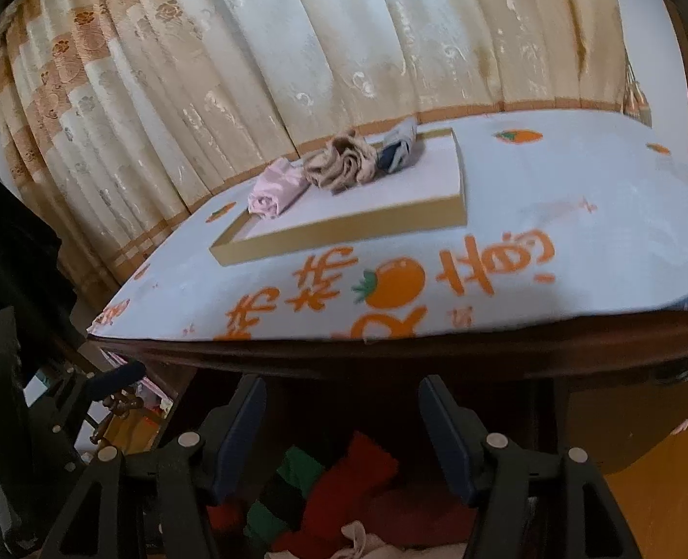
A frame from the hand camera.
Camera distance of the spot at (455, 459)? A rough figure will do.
7cm

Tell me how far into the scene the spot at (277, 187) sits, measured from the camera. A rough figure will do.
43cm

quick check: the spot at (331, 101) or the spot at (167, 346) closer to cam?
The spot at (167, 346)

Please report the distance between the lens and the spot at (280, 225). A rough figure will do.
40cm

